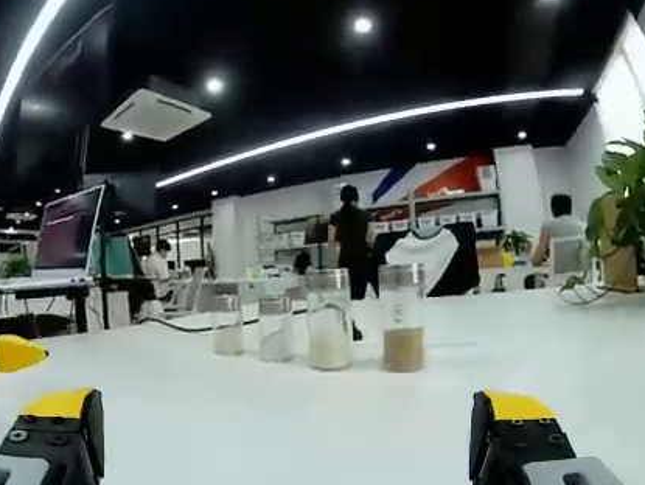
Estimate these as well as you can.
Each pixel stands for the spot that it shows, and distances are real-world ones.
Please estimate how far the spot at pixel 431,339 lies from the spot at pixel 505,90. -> 435.9cm
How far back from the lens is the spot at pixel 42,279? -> 56.2cm
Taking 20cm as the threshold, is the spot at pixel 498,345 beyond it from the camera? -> Yes
